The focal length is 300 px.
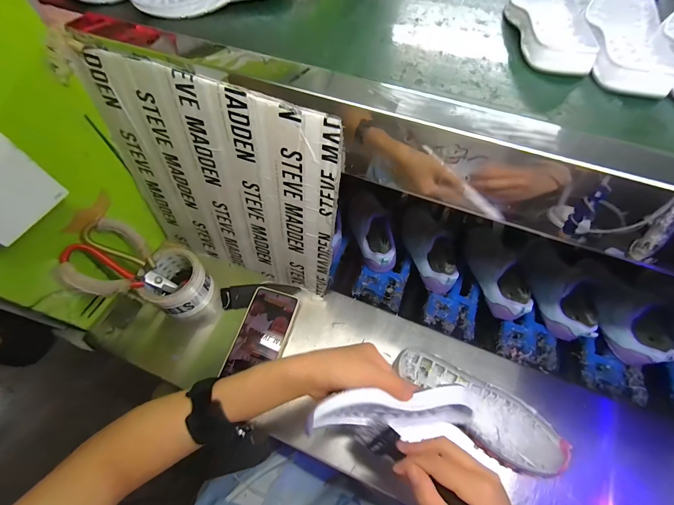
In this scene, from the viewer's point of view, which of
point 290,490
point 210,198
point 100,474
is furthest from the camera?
point 290,490

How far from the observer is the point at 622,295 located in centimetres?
51.8

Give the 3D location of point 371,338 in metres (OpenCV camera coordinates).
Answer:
(0.058, 0.147, 0.505)

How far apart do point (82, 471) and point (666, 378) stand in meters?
0.84

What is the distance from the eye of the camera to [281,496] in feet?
1.57

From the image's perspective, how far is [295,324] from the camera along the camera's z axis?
50.1cm

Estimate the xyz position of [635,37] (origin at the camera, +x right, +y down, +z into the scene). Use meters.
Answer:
(0.333, -0.239, 0.331)

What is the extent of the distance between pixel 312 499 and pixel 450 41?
2.254 ft

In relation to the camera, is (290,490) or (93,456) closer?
(93,456)

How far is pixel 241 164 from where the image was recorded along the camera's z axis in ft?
1.22

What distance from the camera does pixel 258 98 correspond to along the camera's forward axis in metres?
0.29

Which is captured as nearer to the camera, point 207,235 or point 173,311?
point 173,311

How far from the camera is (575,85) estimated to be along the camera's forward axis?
306 mm

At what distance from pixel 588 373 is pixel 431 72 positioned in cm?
56.4

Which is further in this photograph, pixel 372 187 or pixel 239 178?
pixel 372 187

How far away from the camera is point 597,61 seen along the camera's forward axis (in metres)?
0.30

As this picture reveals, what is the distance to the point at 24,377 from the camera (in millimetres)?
1169

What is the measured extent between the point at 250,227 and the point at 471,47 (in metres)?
0.37

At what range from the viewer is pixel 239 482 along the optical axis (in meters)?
0.48

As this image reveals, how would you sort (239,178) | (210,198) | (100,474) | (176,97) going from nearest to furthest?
1. (100,474)
2. (176,97)
3. (239,178)
4. (210,198)

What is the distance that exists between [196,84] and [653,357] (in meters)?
0.76

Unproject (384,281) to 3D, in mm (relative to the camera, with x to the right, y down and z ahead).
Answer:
(94, 57, 590)

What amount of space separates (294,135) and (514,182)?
0.37 m
